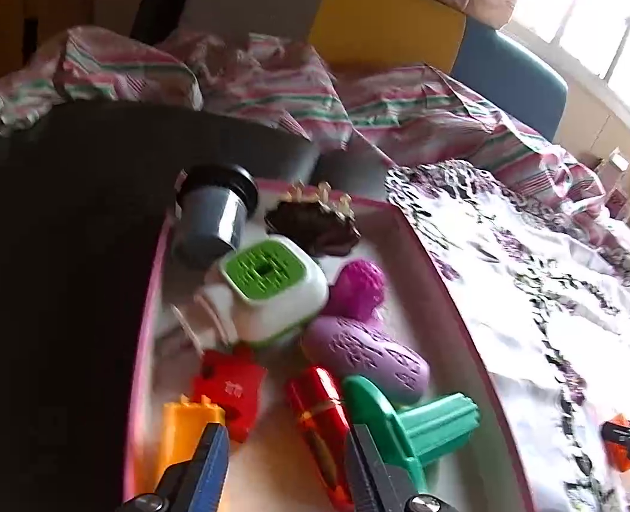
Input: Range to the point at (416, 280), in inches?
Output: 10.9
Input: Depth of the point at (355, 49) from the viewer, in inches?
Output: 33.7
Input: Compute the depth difference, the point at (447, 219) minus the point at (160, 209). Report lengths in inches.
Output: 5.4
Input: Distance of the point at (200, 66) from camera < 11 inches? (yes/no)
Output: No.
Input: Which of the point at (461, 123) or the point at (274, 265) is the shorter distance from the camera?
Output: point at (274, 265)
Input: Give an estimate of the distance between the point at (447, 219) and the point at (461, 123). Report lengths in inches.
Output: 13.8
Input: Measure how far the point at (416, 280) and the point at (160, 209) are from each other. Report lengths in inches.
Output: 8.3
